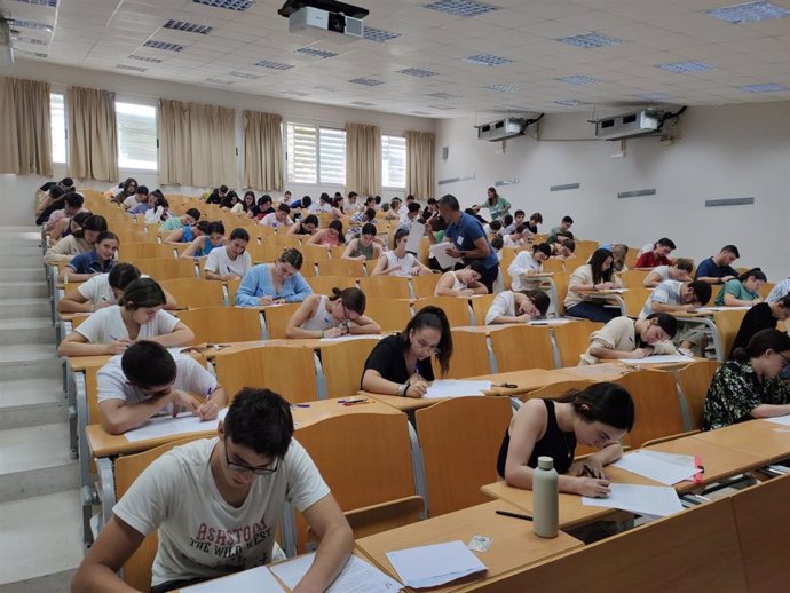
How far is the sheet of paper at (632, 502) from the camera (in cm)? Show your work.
Edge pixels: (580, 499), (682, 506)
Real span across the view ≈ 33.6 cm
Span in pixels = √((682 − 580)² + (506 − 499)²) = 102 px
Focal length ≈ 610 px
Depth = focal length × real span ÷ span in pixels = 610 × 33.6 ÷ 102 = 200.9 cm
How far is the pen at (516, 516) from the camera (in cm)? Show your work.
Edge pixels: (495, 511), (532, 519)
Real span across the view ≈ 12.1 cm
Span in pixels = √((532 − 495)² + (519 − 511)²) = 38 px
Depth = focal length × real span ÷ span in pixels = 610 × 12.1 ÷ 38 = 194.2 cm
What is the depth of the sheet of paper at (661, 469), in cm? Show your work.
Edge pixels: (617, 461), (697, 473)
Real span across the view ≈ 30.8 cm
Span in pixels = √((697 − 617)² + (473 − 461)²) = 81 px
Depth = focal length × real span ÷ span in pixels = 610 × 30.8 ÷ 81 = 232.0 cm
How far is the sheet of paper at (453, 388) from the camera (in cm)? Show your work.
Edge pixels: (426, 389), (491, 387)
Real span across the view ≈ 33.7 cm
Span in pixels = √((491 − 426)² + (389 − 387)²) = 65 px
Depth = focal length × real span ÷ span in pixels = 610 × 33.7 ÷ 65 = 316.3 cm
